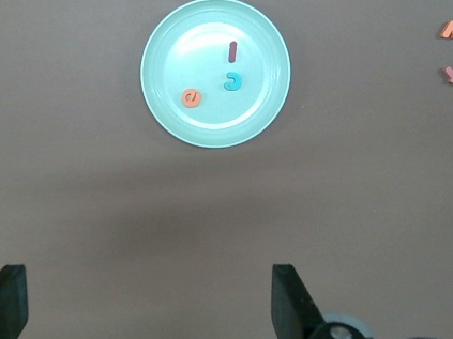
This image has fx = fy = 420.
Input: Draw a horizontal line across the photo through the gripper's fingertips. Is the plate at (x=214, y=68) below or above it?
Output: above
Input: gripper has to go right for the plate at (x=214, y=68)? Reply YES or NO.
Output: YES
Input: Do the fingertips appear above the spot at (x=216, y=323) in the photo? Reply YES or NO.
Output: YES
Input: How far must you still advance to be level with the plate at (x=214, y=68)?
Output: approx. 41.0 centimeters
